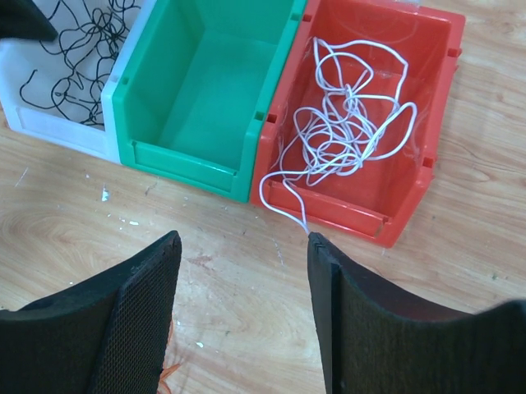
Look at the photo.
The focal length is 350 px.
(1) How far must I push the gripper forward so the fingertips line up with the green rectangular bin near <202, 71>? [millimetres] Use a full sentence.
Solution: Counting only the direction the gripper points, the green rectangular bin near <202, 71> is ahead of the jaw tips by 246 millimeters.
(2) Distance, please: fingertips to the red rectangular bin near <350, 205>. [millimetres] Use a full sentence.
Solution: The distance from the fingertips to the red rectangular bin near <350, 205> is 144 millimeters.
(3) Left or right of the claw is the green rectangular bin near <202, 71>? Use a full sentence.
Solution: In this image, the green rectangular bin near <202, 71> sits on the gripper's left.
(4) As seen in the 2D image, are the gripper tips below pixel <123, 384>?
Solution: No.
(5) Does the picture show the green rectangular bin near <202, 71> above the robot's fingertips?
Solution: Yes.
